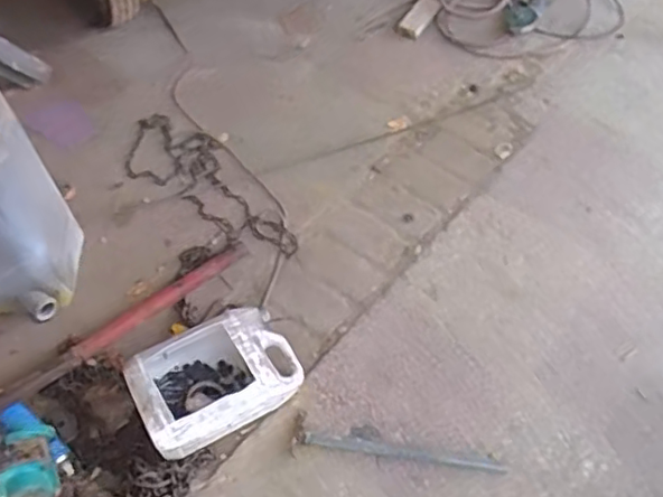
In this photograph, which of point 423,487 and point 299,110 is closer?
point 423,487

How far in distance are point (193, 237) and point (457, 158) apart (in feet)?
2.50

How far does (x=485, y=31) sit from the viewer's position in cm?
216.2

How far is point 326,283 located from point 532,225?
55.3 centimetres

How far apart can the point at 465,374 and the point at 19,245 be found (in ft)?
3.38

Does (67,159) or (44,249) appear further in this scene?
(67,159)

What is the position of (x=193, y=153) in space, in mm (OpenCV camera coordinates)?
(-405, -277, 1978)

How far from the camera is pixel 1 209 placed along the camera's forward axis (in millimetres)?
1410

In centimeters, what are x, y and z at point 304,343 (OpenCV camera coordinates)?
(-6.6, 22.6, 161.3)

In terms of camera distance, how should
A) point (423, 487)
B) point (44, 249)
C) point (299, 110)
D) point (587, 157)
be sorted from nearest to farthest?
point (423, 487) → point (44, 249) → point (587, 157) → point (299, 110)

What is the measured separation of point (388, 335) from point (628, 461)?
1.876ft

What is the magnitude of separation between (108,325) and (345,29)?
4.080 feet

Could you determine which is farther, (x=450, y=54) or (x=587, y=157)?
(x=450, y=54)

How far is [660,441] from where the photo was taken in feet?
4.64

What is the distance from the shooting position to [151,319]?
5.371 feet

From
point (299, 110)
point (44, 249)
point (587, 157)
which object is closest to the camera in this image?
point (44, 249)

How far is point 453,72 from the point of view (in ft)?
6.84

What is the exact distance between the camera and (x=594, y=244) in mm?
1692

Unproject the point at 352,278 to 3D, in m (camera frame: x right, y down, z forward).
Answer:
(0.052, 0.074, 1.686)

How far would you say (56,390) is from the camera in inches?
60.61

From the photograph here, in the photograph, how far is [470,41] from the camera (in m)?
2.14

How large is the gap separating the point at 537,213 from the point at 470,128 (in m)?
0.35

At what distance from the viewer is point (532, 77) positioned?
2.06 meters
